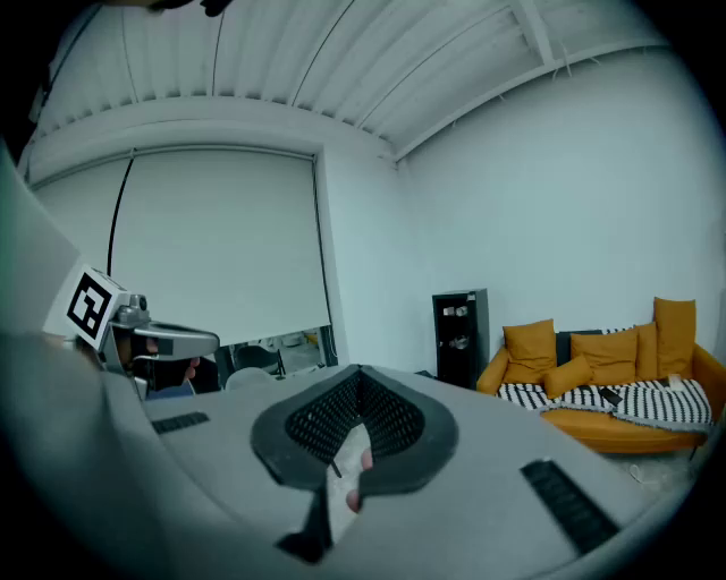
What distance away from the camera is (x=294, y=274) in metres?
1.323

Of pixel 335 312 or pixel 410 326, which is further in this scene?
pixel 410 326

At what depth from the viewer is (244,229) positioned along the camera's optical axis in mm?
1129

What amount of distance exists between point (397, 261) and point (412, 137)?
4.883 feet

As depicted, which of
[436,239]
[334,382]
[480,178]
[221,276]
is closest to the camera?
[334,382]

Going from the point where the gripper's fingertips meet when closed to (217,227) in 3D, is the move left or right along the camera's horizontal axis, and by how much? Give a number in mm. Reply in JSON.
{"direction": "left", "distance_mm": 1070}

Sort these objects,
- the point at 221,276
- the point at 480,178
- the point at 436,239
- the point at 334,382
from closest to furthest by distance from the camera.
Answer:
the point at 334,382
the point at 221,276
the point at 480,178
the point at 436,239

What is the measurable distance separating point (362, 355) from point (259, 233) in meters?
1.289

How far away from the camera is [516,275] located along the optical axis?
1.128 meters

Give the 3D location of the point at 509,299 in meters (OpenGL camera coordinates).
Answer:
(1.251, -0.124, -1.187)

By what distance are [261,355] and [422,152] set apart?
301.2 centimetres

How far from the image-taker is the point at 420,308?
187.1 cm

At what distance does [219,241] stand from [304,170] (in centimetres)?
103.3

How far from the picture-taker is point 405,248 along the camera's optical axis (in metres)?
1.833

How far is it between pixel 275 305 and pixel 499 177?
215.3 centimetres

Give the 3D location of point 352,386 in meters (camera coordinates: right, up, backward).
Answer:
(-0.006, -0.061, -0.093)

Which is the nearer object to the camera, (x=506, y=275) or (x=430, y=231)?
(x=506, y=275)

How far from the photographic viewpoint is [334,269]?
1.358 metres

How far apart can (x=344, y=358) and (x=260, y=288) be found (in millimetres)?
882

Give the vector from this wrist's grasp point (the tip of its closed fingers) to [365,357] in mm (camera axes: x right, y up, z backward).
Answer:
(37, -565, -1285)

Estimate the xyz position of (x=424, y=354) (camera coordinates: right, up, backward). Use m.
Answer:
(0.727, -0.804, -1.847)

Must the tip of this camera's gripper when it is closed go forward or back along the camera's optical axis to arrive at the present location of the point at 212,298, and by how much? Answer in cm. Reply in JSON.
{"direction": "forward", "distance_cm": 85.9}

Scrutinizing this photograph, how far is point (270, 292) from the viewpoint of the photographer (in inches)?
47.38

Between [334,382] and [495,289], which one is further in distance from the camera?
[495,289]

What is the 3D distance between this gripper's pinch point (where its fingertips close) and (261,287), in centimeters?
130.0

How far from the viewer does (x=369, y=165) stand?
1.661 m

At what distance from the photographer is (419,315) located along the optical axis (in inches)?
72.62
